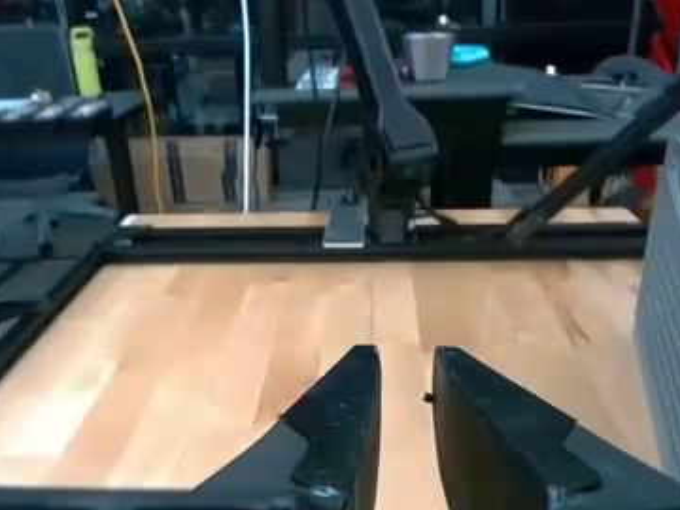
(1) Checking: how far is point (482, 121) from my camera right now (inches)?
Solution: 40.7in
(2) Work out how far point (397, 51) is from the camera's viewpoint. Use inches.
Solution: 43.5in
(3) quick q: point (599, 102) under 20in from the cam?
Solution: no
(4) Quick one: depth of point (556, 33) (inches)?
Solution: 117.9in
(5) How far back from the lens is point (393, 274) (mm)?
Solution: 718mm
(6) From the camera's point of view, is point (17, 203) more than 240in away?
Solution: no
